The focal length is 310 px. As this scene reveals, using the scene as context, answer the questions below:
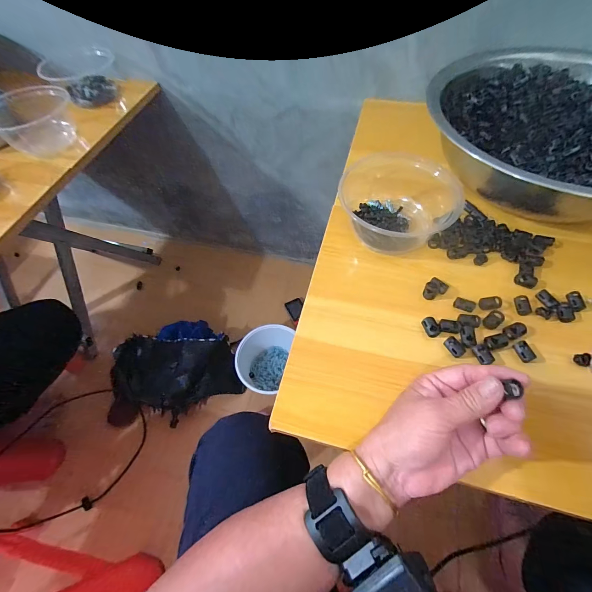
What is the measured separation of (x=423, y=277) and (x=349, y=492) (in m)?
0.24

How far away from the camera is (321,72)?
1.885ft

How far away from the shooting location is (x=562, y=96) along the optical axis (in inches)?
17.45

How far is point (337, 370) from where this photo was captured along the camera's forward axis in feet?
1.00

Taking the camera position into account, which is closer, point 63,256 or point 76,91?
point 76,91

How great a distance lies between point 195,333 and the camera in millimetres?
795

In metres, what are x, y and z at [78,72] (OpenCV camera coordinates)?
(-0.467, -0.480, 0.668)

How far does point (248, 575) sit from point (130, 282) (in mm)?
966

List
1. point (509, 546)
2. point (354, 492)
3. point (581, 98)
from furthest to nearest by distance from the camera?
point (509, 546) → point (581, 98) → point (354, 492)

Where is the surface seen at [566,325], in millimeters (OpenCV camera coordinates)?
(275, 30, 316)

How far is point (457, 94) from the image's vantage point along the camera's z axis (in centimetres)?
44.3

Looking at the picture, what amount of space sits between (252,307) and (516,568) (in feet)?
2.64

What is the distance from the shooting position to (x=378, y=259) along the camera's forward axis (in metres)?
0.38

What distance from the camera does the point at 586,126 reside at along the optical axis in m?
0.42

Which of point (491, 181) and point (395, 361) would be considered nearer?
point (395, 361)

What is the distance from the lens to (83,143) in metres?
0.61

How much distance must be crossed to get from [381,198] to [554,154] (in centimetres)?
23.3

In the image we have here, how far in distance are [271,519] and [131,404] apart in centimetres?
67.7

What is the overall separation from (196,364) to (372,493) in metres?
0.61

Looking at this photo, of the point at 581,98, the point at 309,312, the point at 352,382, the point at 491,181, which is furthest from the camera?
the point at 581,98

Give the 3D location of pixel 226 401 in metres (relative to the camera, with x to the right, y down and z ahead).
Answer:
(-0.186, 0.279, 0.825)

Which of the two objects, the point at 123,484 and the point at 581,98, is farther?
the point at 123,484

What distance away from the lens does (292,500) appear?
240 millimetres
